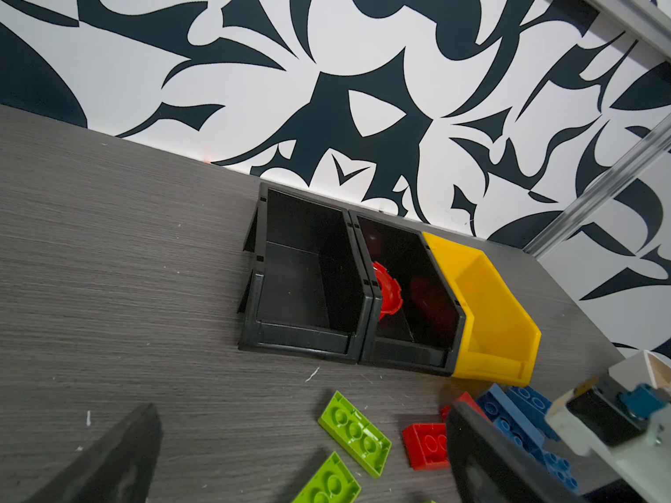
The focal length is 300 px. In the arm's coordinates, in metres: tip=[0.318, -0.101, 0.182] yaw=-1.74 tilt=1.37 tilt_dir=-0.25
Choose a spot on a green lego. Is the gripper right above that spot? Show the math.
Green lego: at (343, 421)
Going straight down, the gripper lands: below the picture
Gap right in the picture ~ 0.107 m
Gap up in the picture ~ 0.079 m
Picture right, in the arm's axes = (cos(yaw), sin(yaw)) = (cos(-1.74), sin(-1.74)) = (-0.168, -0.986)
Picture up, in the arm's axes = (-sin(yaw), cos(yaw)) = (0.986, -0.168)
Move = gap right * picture right + gap up * picture up = 0.107 * (-0.168, -0.986) + 0.079 * (0.986, -0.168) = (0.060, -0.119) m
New position = tip + move = (0.318, -0.101) + (0.060, -0.119) = (0.378, -0.220) m
Distance to move = sqrt(0.060**2 + (-0.119)**2) = 0.133 m
Lined up (within 0.02 m)? 0.133 >= 0.02, so no
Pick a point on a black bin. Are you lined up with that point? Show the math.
Black bin: at (307, 298)
Going straight down, the gripper lands: below the picture
Gap right in the picture ~ 0.079 m
Gap up in the picture ~ 0.214 m
Picture right, in the arm's axes = (cos(yaw), sin(yaw)) = (cos(-1.74), sin(-1.74)) = (-0.168, -0.986)
Picture up, in the arm's axes = (-sin(yaw), cos(yaw)) = (0.986, -0.168)
Move = gap right * picture right + gap up * picture up = 0.079 * (-0.168, -0.986) + 0.214 * (0.986, -0.168) = (0.198, -0.114) m
New position = tip + move = (0.318, -0.101) + (0.198, -0.114) = (0.516, -0.215) m
Distance to move = sqrt(0.198**2 + (-0.114)**2) = 0.228 m
Lined up (within 0.02 m)? 0.228 >= 0.02, so no
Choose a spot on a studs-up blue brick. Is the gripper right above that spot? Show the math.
Studs-up blue brick: at (525, 397)
Going straight down, the gripper lands: below the picture
Gap right in the picture ~ 0.354 m
Gap up in the picture ~ 0.132 m
Picture right, in the arm's axes = (cos(yaw), sin(yaw)) = (cos(-1.74), sin(-1.74)) = (-0.168, -0.986)
Picture up, in the arm's axes = (-sin(yaw), cos(yaw)) = (0.986, -0.168)
Move = gap right * picture right + gap up * picture up = 0.354 * (-0.168, -0.986) + 0.132 * (0.986, -0.168) = (0.071, -0.371) m
New position = tip + move = (0.318, -0.101) + (0.071, -0.371) = (0.389, -0.472) m
Distance to move = sqrt(0.071**2 + (-0.371)**2) = 0.378 m
Lined up (within 0.02 m)? 0.378 >= 0.02, so no
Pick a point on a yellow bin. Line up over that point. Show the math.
Yellow bin: at (501, 336)
Going straight down, the gripper lands: below the picture
Gap right in the picture ~ 0.346 m
Gap up in the picture ~ 0.200 m
Picture right, in the arm's axes = (cos(yaw), sin(yaw)) = (cos(-1.74), sin(-1.74)) = (-0.168, -0.986)
Picture up, in the arm's axes = (-sin(yaw), cos(yaw)) = (0.986, -0.168)
Move = gap right * picture right + gap up * picture up = 0.346 * (-0.168, -0.986) + 0.200 * (0.986, -0.168) = (0.139, -0.375) m
New position = tip + move = (0.318, -0.101) + (0.139, -0.375) = (0.457, -0.476) m
Distance to move = sqrt(0.139**2 + (-0.375)**2) = 0.400 m
Lined up before the move (within 0.02 m)? 0.400 >= 0.02, so no
